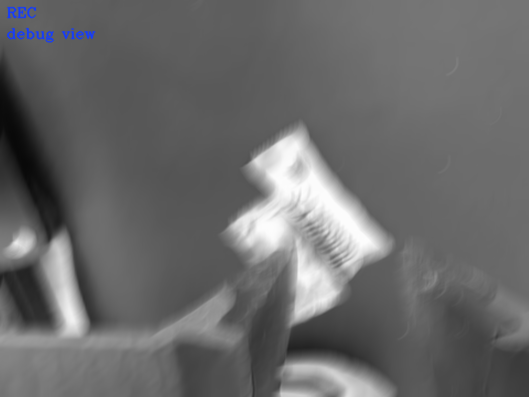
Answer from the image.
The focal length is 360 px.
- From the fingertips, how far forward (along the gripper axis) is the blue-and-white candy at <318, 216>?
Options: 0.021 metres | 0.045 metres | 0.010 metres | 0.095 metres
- 0.095 metres
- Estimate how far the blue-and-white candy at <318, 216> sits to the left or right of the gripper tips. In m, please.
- 0.010 metres left
